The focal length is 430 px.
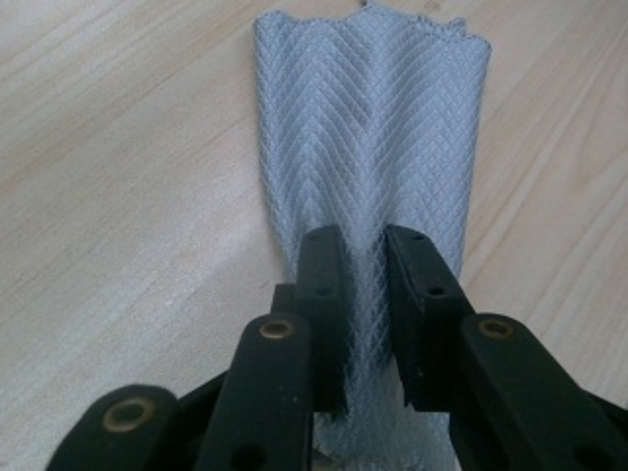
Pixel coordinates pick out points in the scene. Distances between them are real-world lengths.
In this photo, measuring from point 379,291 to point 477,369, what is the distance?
37mm

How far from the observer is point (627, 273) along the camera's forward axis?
133 millimetres

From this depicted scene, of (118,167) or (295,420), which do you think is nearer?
(295,420)

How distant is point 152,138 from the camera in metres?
0.127

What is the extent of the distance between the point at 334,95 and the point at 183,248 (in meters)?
0.058

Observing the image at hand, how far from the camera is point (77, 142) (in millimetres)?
124

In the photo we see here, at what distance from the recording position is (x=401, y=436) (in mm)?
90

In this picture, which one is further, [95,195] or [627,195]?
[627,195]

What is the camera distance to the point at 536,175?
5.52 inches

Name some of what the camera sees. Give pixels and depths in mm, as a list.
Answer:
- folded grey cloth (366, 126): 108 mm

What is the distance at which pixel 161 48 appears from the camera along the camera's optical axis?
0.138 m

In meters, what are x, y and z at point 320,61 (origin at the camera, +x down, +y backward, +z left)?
(-0.048, -0.119, -0.002)

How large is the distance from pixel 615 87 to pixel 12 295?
0.209 meters

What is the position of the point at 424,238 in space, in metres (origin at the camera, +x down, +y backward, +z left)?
(0.001, -0.093, -0.024)

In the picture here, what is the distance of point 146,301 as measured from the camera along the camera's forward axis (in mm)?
111

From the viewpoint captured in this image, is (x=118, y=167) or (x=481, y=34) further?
(x=481, y=34)

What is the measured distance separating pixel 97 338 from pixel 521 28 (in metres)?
0.179

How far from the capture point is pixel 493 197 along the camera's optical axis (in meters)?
0.135
